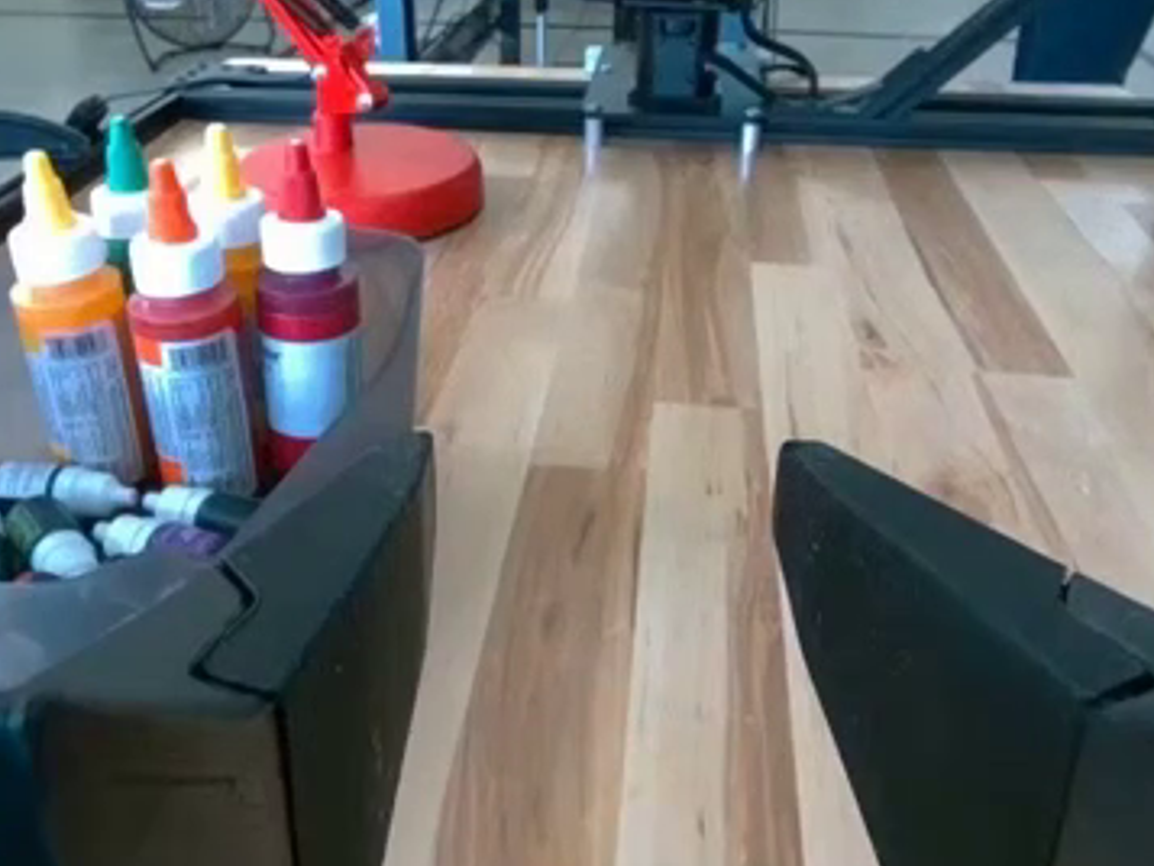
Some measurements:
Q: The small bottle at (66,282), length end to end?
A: It measures roughly 11.2cm.
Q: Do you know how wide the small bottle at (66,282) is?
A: 3.5cm
